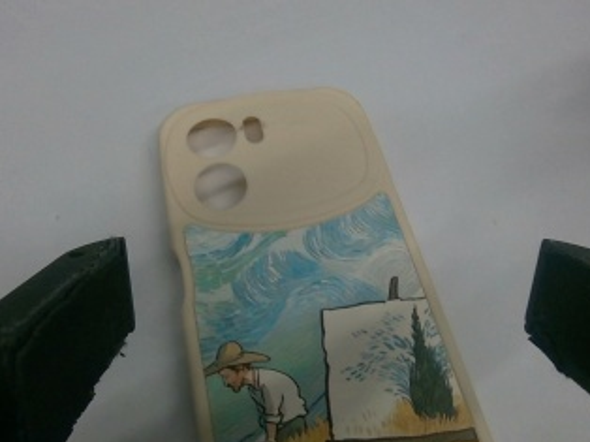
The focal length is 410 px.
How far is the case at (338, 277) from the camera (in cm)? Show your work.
True size ≈ 7.9 cm
Edges: (185, 299), (423, 265)
Size in the image = √((423 - 185)² + (299 - 265)²) = 240 px
Depth = focal length × true size / size in the image = 410 × 7.9 / 240 = 13.5 cm
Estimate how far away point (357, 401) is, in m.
0.117
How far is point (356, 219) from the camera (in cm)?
14.3
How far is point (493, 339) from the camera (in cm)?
14.2
